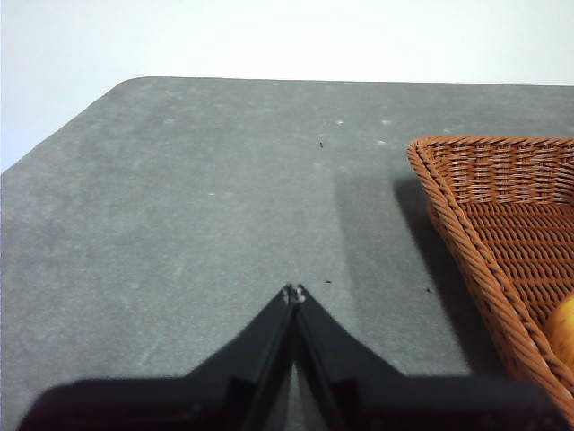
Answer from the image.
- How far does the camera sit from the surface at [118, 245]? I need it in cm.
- 33.3 cm, roughly.
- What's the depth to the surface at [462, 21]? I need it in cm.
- That's 68.6 cm.
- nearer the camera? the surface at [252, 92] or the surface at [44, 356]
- the surface at [44, 356]
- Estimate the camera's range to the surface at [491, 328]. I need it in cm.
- 25.2 cm.
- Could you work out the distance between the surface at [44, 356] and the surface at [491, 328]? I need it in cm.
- roughly 27.2 cm
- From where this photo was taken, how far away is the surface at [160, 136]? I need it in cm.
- It's roughly 51.7 cm from the lens.
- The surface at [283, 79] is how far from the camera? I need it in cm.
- 73.5 cm from the camera.
